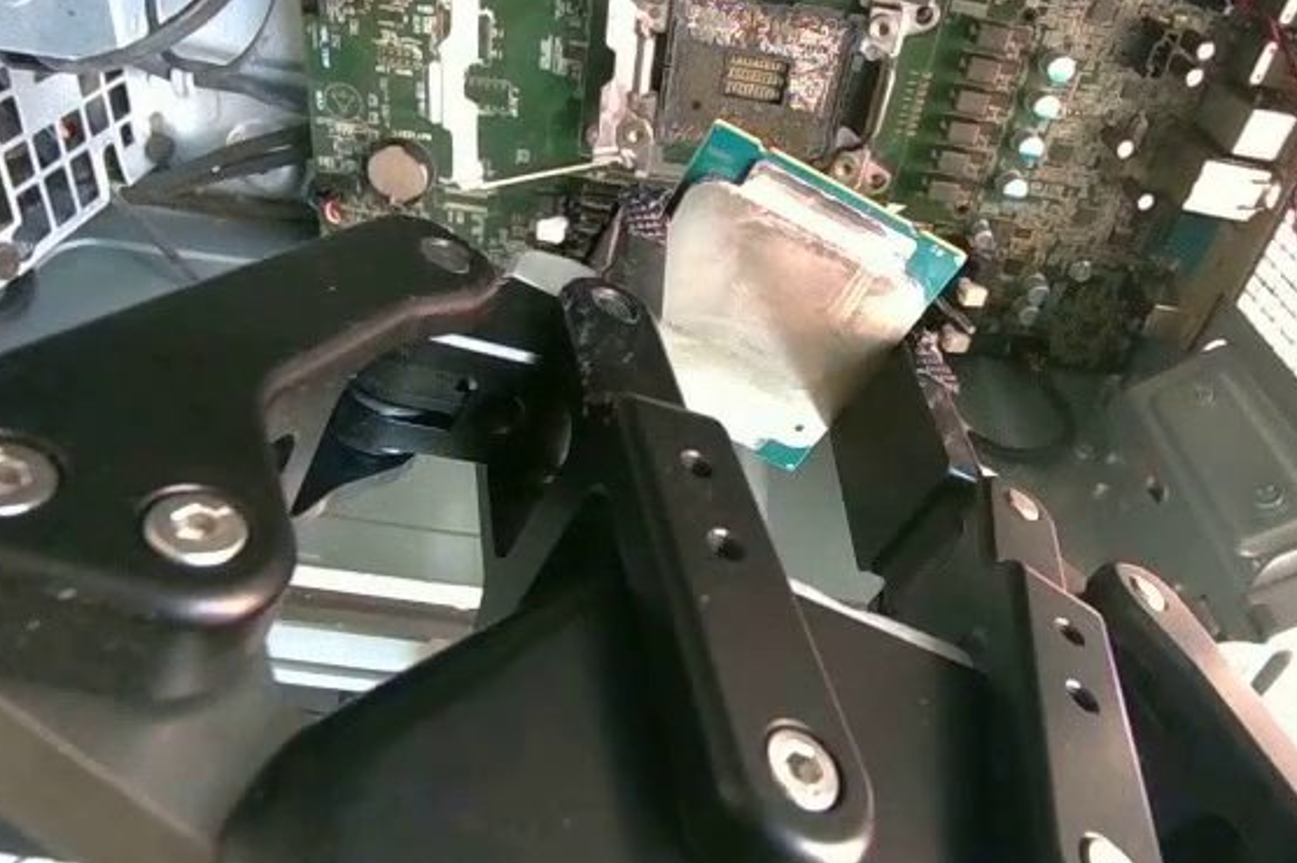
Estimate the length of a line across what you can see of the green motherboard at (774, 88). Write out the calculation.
Physical span ~ 28.8 cm
Endpoints: (313, 88), (1209, 88)
Span in pixels = 1209 - 313 = 896 px
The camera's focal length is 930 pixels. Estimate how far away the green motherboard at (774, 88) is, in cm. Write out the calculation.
Depth = focal length * physical span / span in pixels = 930 * 28.8 / 896 = 29.9 cm
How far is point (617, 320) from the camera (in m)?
0.110
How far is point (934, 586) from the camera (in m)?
0.112
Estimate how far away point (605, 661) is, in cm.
7.1
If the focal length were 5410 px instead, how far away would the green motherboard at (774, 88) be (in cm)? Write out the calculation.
Depth = focal length * physical span / span in pixels = 5410 * 28.8 / 896 = 173.9 cm
